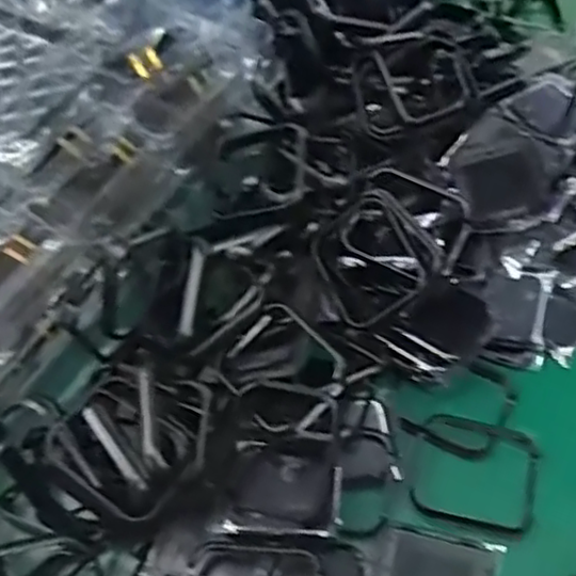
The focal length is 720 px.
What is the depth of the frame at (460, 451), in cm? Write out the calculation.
Edges: (410, 488), (536, 488)
Actual size ≈ 4.5 cm
Size in pixels = 536 − 410 = 126 px
Distance = focal length × actual size ÷ size in pixels = 720 × 4.5 ÷ 126 = 25.7 cm
